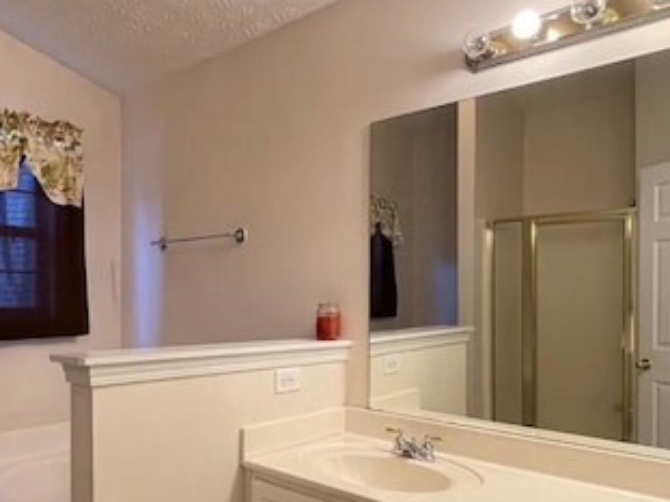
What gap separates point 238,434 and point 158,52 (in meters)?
1.85

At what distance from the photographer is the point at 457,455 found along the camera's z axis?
1.80 meters

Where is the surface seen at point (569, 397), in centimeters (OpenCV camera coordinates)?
(66, 43, 169)

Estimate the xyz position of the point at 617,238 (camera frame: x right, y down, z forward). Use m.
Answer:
(0.74, -0.02, 1.66)

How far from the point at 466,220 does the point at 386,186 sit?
0.30m

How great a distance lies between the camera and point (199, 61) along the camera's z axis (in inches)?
105

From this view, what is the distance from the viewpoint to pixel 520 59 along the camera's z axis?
182 cm

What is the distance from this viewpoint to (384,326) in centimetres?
202

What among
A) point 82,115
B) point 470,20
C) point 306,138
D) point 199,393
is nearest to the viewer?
point 199,393

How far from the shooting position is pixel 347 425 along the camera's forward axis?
2.02 meters

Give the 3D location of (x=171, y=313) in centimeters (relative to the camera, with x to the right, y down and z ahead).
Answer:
(-85, 33, 278)

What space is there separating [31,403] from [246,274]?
4.37ft

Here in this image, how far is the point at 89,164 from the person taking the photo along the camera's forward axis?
9.65ft

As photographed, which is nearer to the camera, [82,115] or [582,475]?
[582,475]

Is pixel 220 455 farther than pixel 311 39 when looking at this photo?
No

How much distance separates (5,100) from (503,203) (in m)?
2.31

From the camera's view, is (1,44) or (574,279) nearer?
(574,279)

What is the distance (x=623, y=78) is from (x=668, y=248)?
468 millimetres

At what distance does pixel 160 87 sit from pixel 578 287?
2.18m

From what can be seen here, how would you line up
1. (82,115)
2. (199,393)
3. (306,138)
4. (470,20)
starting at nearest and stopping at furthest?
(199,393) → (470,20) → (306,138) → (82,115)

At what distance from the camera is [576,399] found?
66.1 inches

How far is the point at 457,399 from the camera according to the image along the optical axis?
73.1 inches

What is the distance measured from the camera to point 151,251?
289 centimetres
